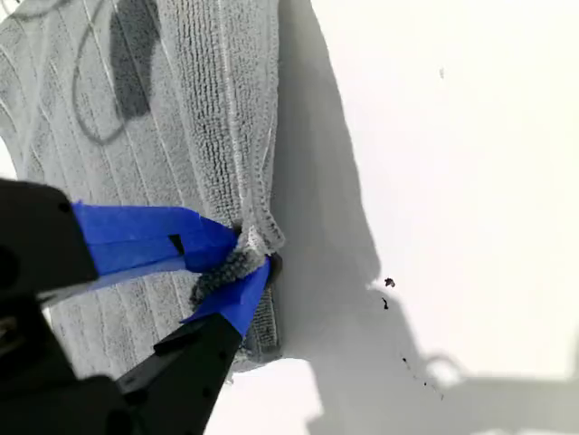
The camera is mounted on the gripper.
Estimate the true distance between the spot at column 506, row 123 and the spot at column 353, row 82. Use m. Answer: 0.06 m
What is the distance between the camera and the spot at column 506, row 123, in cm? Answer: 13 cm
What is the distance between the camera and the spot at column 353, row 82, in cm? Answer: 16 cm
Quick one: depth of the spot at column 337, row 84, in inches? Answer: 6 in
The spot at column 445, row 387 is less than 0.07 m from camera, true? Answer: no
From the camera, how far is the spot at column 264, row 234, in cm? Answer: 13 cm
